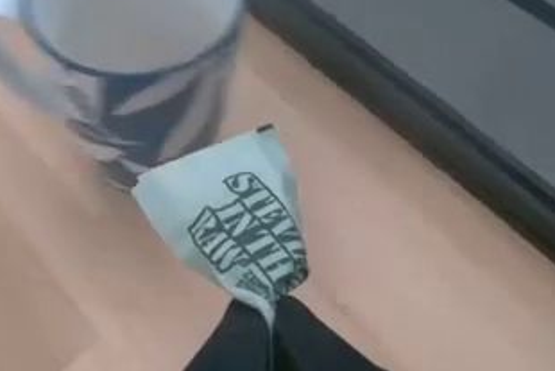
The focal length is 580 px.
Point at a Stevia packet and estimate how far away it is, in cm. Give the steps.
Pixel: (239, 232)
Endpoints: (179, 257), (298, 213)
Size in pixels = √((298 − 179)² + (257 − 213)²) = 127 px
Real size ≈ 2.5 cm
Distance from the camera = focal length × real size ÷ size in pixels = 580 × 2.5 ÷ 127 = 11.4 cm
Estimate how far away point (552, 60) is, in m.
1.432
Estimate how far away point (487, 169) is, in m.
0.298
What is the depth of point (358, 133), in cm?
32.2
